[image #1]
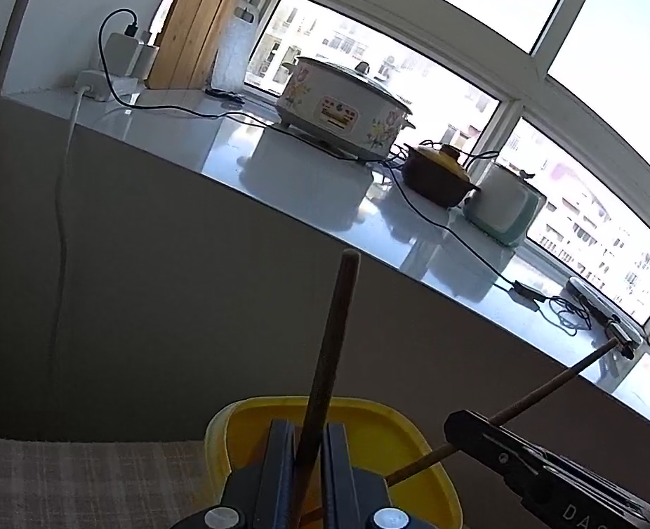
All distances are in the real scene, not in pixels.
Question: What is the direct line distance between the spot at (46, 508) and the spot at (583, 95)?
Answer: around 130.0 cm

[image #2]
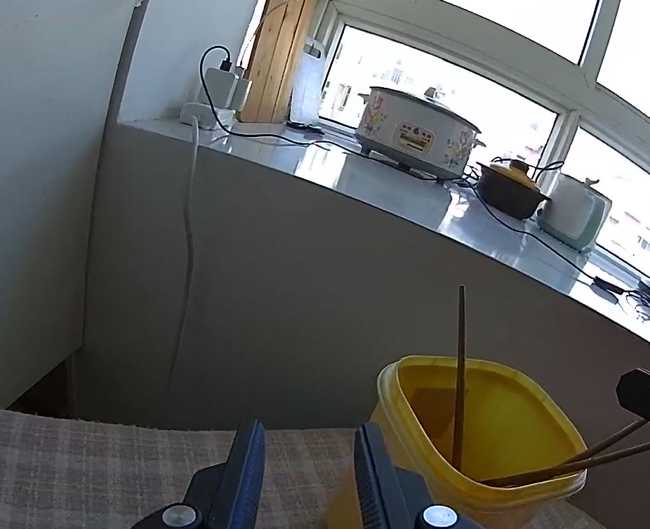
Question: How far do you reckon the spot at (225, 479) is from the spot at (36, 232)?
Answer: around 39.8 cm

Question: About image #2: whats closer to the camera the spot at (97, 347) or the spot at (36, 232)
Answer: the spot at (36, 232)

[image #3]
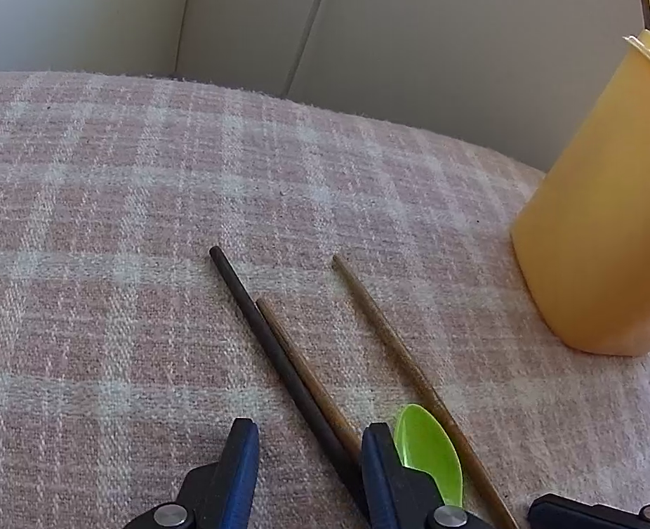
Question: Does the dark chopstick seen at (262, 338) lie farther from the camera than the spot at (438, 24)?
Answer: no

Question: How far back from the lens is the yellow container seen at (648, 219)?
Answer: around 13.0 cm

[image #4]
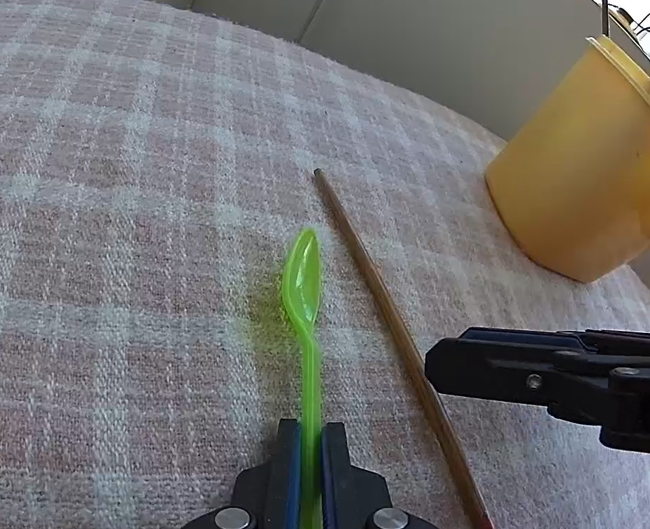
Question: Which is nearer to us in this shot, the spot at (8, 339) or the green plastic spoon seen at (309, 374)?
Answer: the spot at (8, 339)

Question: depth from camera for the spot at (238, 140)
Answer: around 17.7 cm

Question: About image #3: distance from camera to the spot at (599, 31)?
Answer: around 26.3 cm

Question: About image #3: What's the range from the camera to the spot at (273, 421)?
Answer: around 13.6 cm

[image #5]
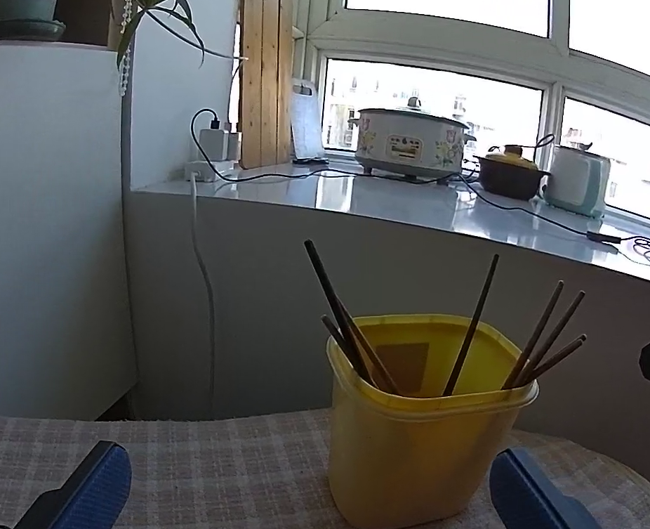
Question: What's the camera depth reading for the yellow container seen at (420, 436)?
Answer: around 23.7 cm

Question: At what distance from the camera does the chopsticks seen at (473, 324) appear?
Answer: around 33.1 cm

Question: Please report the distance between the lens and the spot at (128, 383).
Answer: around 60.8 cm

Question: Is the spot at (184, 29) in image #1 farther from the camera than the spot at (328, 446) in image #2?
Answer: yes

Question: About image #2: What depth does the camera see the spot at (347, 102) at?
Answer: around 109.4 cm

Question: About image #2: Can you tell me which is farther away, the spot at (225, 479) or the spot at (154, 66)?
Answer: the spot at (154, 66)

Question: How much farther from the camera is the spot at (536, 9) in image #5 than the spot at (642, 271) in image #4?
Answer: 45.7 cm

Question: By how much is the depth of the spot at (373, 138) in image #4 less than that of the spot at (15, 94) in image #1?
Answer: 10.1 cm

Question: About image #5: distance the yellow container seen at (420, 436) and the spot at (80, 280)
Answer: around 44.8 cm

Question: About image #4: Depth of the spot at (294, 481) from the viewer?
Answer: around 8.5 cm

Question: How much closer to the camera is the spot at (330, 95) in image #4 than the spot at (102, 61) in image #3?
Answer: 9.9 cm

